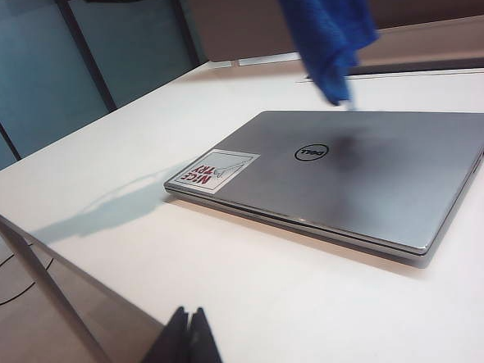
Along the tool's pointing axis, how far past the tip is the laptop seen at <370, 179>? Use inches. Answer: 9.8 in
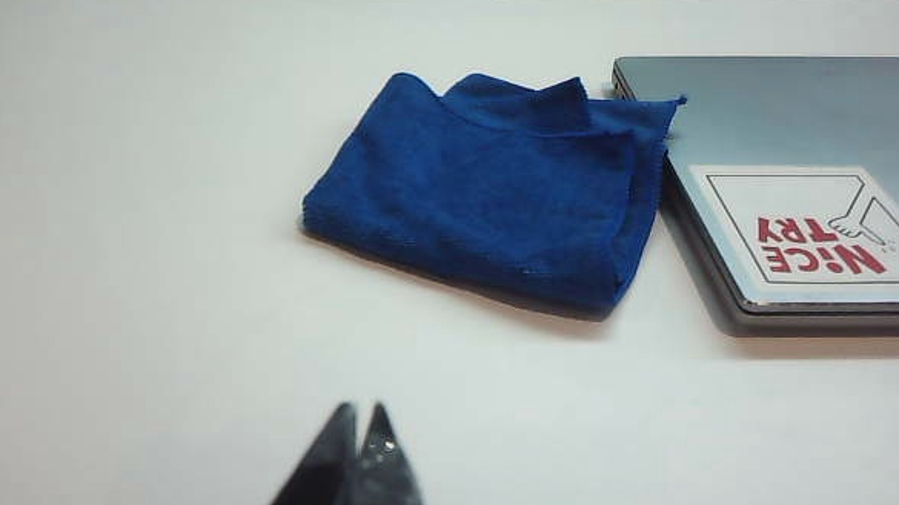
Along the tool's pointing axis, how far past the tip is the laptop? Use inches. Answer: 9.8 in
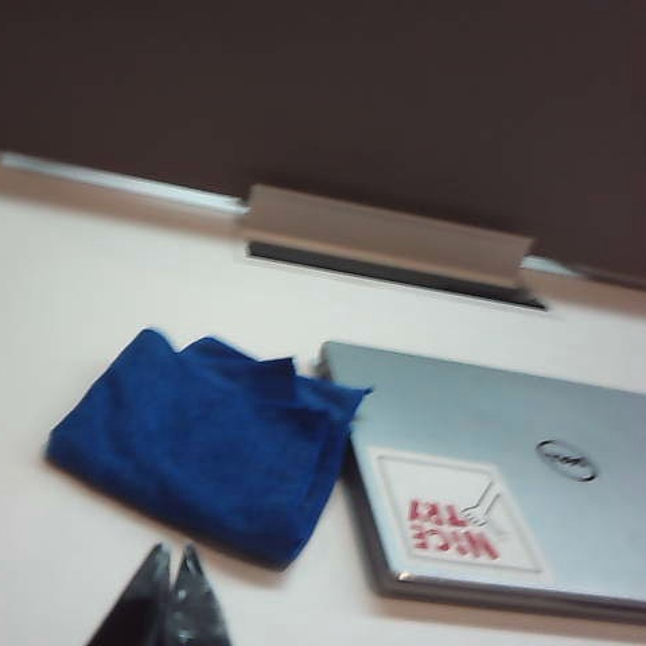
Along the tool's pointing axis, how far past the tip is the laptop seen at <501, 483>? Use inches. Answer: 9.1 in
